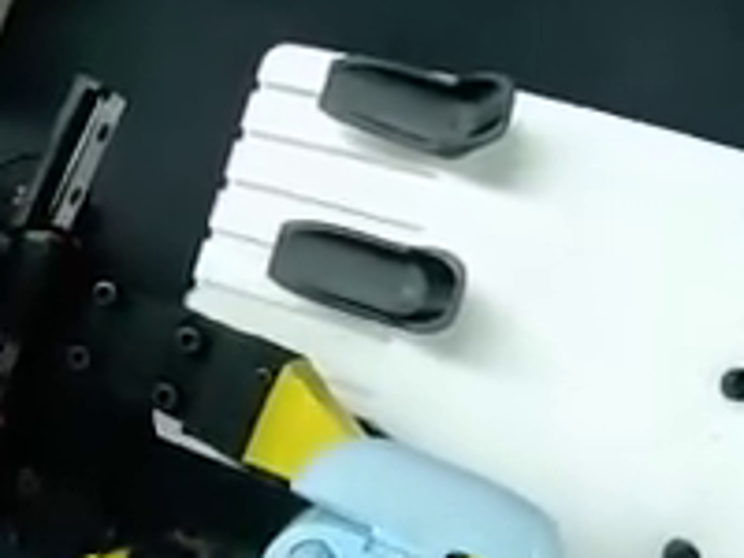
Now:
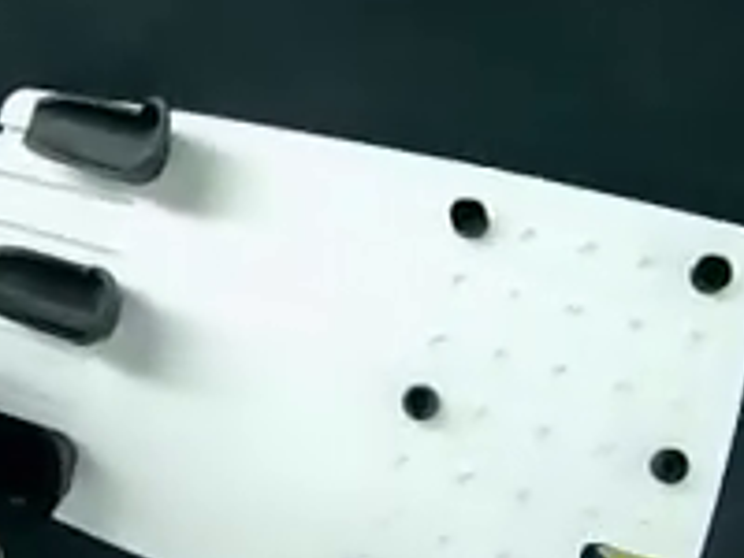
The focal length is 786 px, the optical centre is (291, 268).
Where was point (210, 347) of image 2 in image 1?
[521, 329]
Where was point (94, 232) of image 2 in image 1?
[392, 206]
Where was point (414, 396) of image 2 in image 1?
[733, 378]
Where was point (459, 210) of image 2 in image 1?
out of view
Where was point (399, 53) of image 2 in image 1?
[693, 42]
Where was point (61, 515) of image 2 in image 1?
hidden
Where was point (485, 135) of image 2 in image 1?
out of view
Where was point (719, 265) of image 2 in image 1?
out of view
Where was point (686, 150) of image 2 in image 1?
out of view
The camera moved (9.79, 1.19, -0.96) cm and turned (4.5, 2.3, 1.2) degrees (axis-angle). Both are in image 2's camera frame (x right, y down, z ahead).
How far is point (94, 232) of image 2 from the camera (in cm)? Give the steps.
Match in image 1: (392, 206)
Lens distortion: small
Without the rotation = (392, 206) rotated by (-4.5, -2.3, -1.2) degrees = (359, 266)
Shift in x = 359 - 94 = 265 px
Pixels from centre = 359 - 291 = 68 px
Depth = (focal length * move right - pixels from centre * move ahead) / shift = (786 * 9.79 - 68 * (-0.96)) / 265 = (7694.94 - (-65.28)) / 265 = 7760.22 / 265 = 29.3 cm
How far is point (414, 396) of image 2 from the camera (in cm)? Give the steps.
Match in image 1: (733, 378)
Lens distortion: too large to triangulate
Depth by eye ~ 23.8 cm
